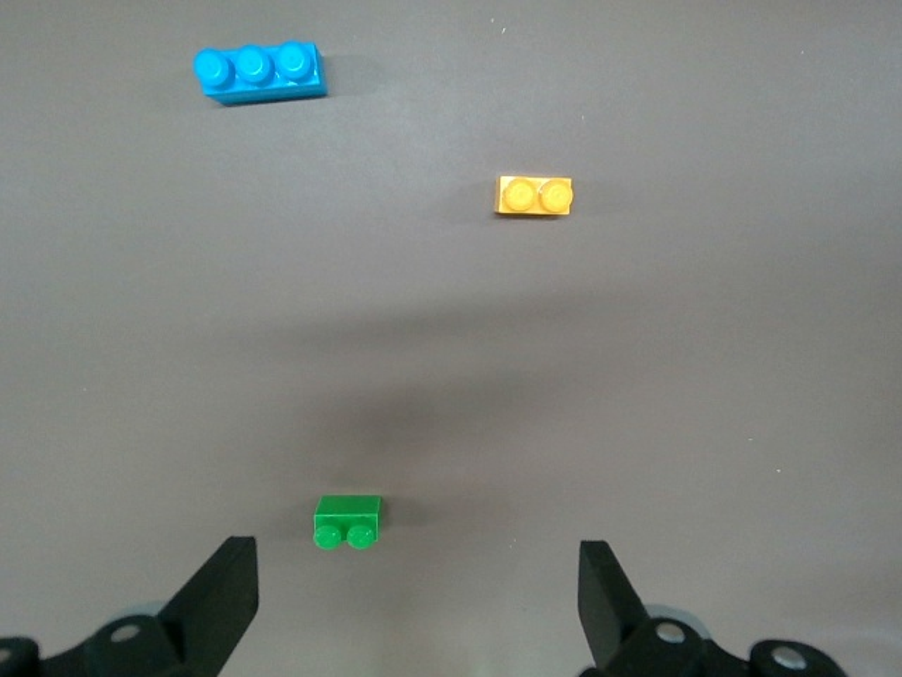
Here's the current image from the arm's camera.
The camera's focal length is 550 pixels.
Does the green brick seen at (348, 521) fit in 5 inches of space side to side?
Yep
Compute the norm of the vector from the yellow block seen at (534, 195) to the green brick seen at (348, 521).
About 14.1 inches
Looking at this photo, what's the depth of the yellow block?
About 18.1 inches
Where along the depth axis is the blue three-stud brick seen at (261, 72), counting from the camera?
About 16.4 inches
